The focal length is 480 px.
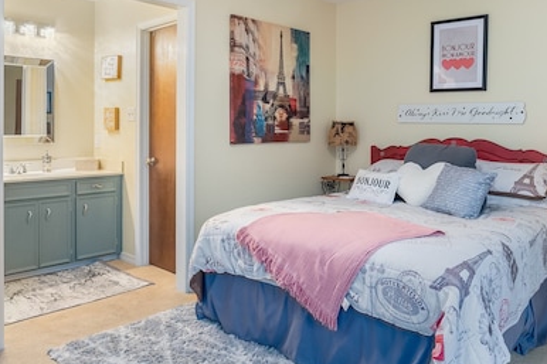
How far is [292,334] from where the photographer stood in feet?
8.52

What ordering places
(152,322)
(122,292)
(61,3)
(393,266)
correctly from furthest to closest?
1. (61,3)
2. (122,292)
3. (152,322)
4. (393,266)

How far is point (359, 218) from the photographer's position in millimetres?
2795

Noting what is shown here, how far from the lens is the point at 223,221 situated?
289 centimetres

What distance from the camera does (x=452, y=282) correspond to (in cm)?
203

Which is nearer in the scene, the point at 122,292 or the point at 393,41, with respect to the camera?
the point at 122,292

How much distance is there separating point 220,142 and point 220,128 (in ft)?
0.37

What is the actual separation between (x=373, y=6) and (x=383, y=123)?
1153mm

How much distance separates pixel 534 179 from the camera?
139 inches

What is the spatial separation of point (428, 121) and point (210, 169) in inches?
79.0

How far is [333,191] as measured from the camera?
4.83 metres

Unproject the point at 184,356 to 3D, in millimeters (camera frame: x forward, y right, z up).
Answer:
(2639, -480, -925)

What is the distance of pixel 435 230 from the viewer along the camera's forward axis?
2572mm

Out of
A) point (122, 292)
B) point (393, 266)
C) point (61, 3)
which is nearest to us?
point (393, 266)

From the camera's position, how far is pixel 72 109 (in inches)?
181

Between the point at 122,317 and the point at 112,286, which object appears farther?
the point at 112,286

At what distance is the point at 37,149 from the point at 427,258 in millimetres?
3725

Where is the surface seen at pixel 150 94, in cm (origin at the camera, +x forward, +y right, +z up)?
(422, -111, 80)

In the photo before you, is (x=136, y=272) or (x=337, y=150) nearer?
(x=136, y=272)

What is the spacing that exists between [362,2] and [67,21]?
2.92 m

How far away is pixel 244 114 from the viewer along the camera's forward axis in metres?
3.94

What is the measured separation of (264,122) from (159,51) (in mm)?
1125

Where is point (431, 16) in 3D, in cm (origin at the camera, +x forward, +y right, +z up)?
(423, 140, 148)
